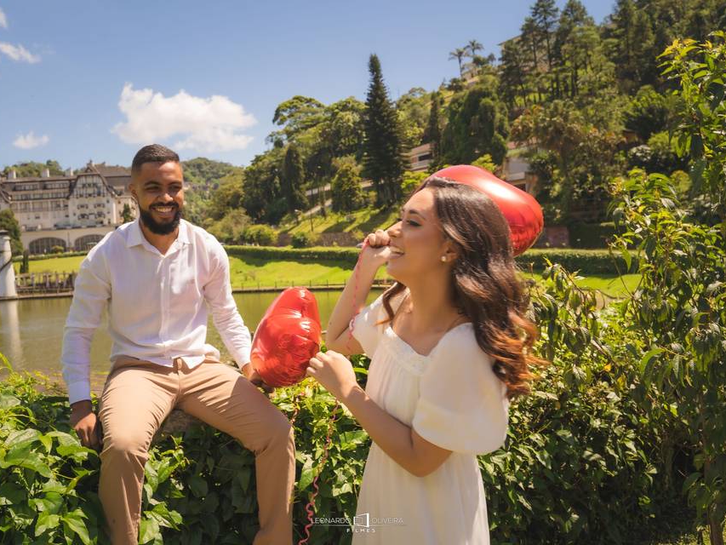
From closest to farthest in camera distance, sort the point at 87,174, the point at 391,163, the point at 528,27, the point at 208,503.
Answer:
the point at 208,503, the point at 391,163, the point at 528,27, the point at 87,174

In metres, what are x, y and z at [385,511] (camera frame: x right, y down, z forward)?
(0.05, 0.58, 1.40)

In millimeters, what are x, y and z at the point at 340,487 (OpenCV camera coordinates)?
(-78, 725, 1934)

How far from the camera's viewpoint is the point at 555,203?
92.3 feet

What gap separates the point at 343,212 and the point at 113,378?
39.7 m

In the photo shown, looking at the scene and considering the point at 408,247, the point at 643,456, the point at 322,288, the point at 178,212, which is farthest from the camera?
the point at 322,288

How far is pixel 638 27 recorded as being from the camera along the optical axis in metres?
38.7

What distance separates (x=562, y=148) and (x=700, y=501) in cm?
2762

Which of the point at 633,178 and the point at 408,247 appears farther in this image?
the point at 633,178

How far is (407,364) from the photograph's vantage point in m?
1.36

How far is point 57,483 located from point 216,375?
631 mm

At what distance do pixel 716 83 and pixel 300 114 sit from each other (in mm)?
72323

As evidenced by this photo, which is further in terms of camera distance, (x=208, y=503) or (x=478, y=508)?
(x=208, y=503)

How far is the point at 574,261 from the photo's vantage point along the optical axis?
22937mm

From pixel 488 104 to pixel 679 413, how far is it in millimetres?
36651

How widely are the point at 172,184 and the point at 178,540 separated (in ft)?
4.10

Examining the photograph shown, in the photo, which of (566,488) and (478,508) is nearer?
(478,508)

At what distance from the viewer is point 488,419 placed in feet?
4.06

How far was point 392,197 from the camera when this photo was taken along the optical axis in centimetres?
3787

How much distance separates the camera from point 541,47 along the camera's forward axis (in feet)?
151

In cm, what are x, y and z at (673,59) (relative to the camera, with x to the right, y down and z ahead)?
(121, -83, 226)

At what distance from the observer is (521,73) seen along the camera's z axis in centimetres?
4425

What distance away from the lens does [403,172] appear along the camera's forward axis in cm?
3710
